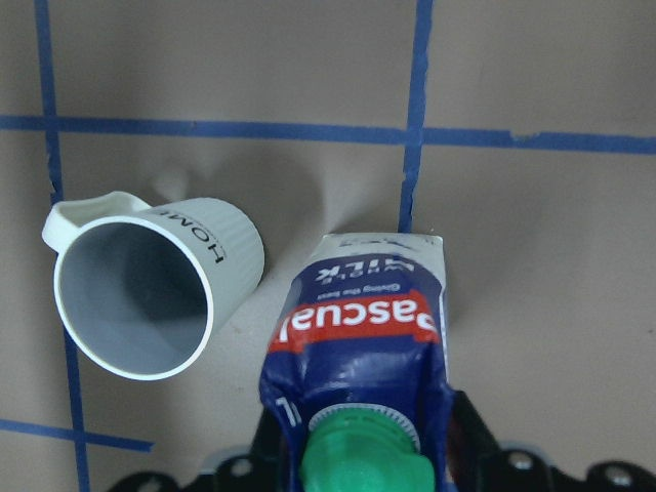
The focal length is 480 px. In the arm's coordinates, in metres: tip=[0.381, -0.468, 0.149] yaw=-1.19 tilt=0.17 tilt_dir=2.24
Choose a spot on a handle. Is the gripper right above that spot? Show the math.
Handle: pixel (67, 215)
Going straight down, the gripper lands at: (386, 297)
Gap right in the image ≈ -0.158 m
Gap up in the image ≈ 0.062 m
Image right, in the arm's axes = (cos(yaw), sin(yaw)) = (cos(-1.19), sin(-1.19)) = (0.372, -0.928)
Image up, in the arm's axes = (-sin(yaw), cos(yaw)) = (0.928, 0.372)
Move = gap right * image right + gap up * image up = -0.158 * (0.372, -0.928) + 0.062 * (0.928, 0.372) = (-0.001, 0.170) m
Target = tip + move = (0.381, -0.468) + (-0.001, 0.170) = (0.380, -0.298) m
Distance to move = sqrt((-0.001)^2 + 0.170^2) = 0.170 m
Lined up (within 0.02 m)? 0.170 >= 0.02, so no
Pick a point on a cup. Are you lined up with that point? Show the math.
Cup: pixel (151, 277)
Going straight down, the gripper lands at: (386, 297)
Gap right in the image ≈ -0.147 m
Gap up in the image ≈ 0.017 m
Image right, in the arm's axes = (cos(yaw), sin(yaw)) = (cos(-1.19), sin(-1.19)) = (0.372, -0.928)
Image up, in the arm's axes = (-sin(yaw), cos(yaw)) = (0.928, 0.372)
Move = gap right * image right + gap up * image up = -0.147 * (0.372, -0.928) + 0.017 * (0.928, 0.372) = (-0.039, 0.143) m
Target = tip + move = (0.381, -0.468) + (-0.039, 0.143) = (0.342, -0.325) m
Distance to move = sqrt((-0.039)^2 + 0.143^2) = 0.148 m
Lined up (within 0.02 m)? 0.148 >= 0.02, so no
